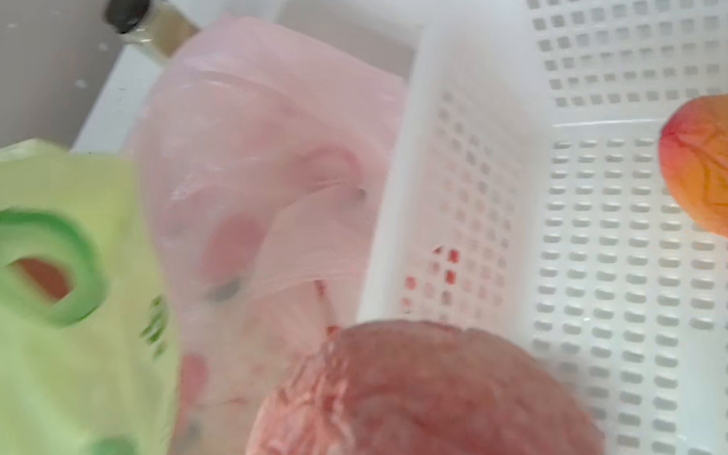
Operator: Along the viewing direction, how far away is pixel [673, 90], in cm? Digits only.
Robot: 30.4
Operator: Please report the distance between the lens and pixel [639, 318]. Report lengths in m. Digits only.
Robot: 0.299
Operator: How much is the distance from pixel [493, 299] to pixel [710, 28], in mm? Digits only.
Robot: 168
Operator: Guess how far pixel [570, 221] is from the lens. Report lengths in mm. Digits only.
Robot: 333
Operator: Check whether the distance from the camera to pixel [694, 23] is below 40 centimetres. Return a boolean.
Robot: true
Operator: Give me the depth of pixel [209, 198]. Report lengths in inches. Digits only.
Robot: 19.7
